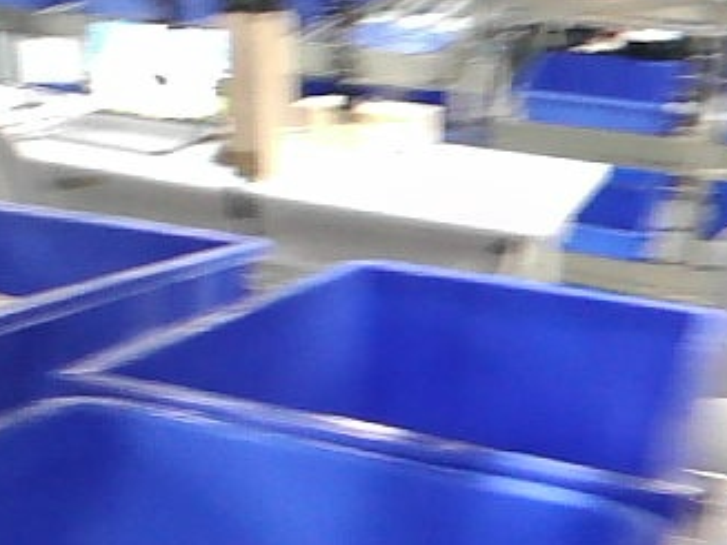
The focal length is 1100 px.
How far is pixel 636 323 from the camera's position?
0.903 meters

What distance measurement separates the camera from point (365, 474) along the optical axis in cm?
53.1

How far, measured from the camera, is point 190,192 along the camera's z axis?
5.852 feet

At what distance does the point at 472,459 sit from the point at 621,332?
41.9cm

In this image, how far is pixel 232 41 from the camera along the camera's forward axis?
1749mm

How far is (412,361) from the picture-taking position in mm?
987

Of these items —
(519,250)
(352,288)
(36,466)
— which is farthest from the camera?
(519,250)

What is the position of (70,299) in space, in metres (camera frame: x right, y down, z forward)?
(-0.204, 0.019, 0.786)

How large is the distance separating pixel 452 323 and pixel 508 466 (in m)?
0.450

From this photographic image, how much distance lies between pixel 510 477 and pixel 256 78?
4.333 feet

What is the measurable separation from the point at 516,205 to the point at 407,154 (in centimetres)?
27.2

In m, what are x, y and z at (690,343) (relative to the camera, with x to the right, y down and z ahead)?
(0.267, 0.058, 0.885)

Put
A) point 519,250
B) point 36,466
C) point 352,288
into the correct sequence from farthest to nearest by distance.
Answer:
point 519,250
point 352,288
point 36,466

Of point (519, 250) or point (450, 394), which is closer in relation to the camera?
point (450, 394)

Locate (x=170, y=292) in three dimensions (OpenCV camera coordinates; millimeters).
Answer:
(-157, 17, 907)

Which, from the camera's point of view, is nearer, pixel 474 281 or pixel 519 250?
pixel 474 281

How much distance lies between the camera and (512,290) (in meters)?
0.945

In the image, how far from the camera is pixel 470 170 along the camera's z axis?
1.961 meters

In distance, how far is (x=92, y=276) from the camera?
1.067 metres

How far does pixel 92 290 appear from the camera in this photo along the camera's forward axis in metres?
0.810

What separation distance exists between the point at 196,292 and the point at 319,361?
4.96 inches

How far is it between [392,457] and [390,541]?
0.042 metres

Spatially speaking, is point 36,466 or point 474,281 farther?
point 474,281
